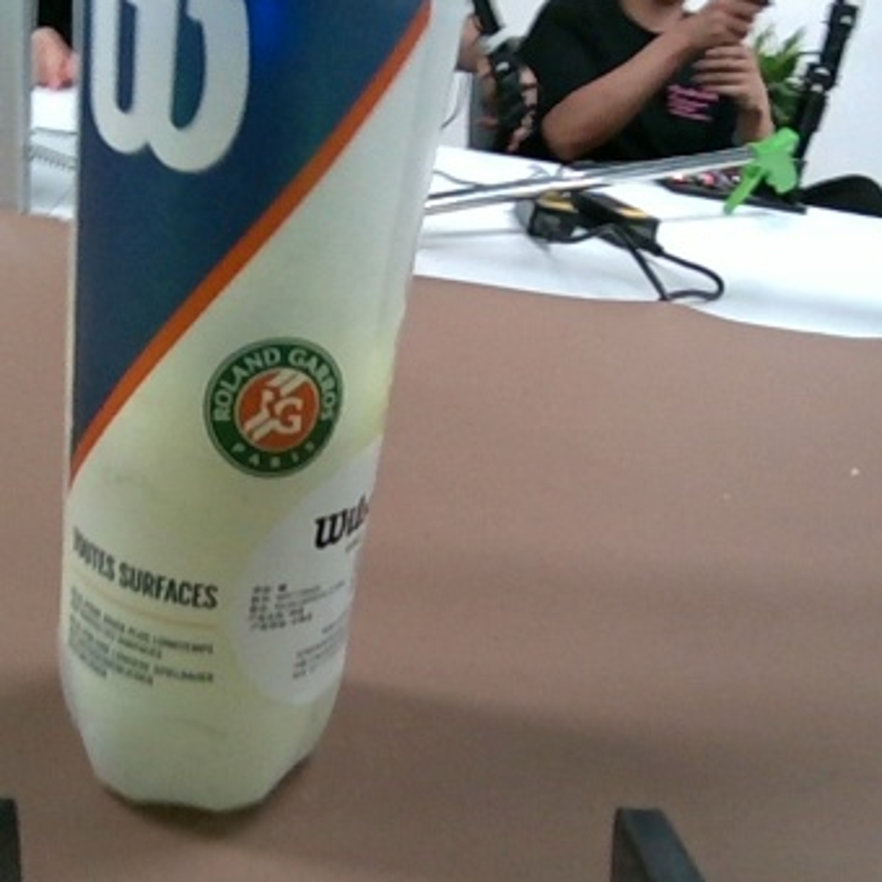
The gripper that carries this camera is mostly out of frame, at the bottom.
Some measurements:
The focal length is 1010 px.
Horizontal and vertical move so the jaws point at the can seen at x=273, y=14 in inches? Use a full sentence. The lateral and vertical move bringing the gripper in line with the can seen at x=273, y=14 is 0.3 inches left and 5.6 inches up.
